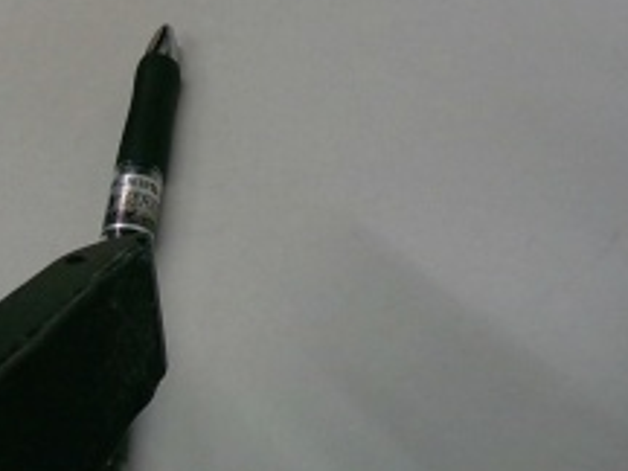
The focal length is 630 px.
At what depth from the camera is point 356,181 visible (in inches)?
5.93

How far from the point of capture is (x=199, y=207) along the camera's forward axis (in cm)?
16.1

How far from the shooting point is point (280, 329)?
138 millimetres

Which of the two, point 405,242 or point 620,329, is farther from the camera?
point 405,242

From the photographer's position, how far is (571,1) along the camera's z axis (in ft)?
0.518

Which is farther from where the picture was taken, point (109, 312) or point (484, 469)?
point (484, 469)

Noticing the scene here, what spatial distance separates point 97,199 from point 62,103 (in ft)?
0.139

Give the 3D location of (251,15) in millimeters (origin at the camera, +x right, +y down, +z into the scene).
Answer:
(-18, -67, 193)

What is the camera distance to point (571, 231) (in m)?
0.127

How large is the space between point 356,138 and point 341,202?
0.019 m

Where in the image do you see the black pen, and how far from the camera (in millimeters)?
(143, 135), 166 millimeters

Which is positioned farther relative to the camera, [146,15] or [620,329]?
[146,15]

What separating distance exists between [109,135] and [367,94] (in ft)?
0.243

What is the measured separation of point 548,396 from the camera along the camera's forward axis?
0.370ft

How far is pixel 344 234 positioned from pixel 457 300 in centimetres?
3.1

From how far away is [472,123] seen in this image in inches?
5.84

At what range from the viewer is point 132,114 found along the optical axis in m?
0.171

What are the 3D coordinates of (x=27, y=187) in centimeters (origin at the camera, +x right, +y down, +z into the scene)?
(-7.6, -1.3, 18.3)
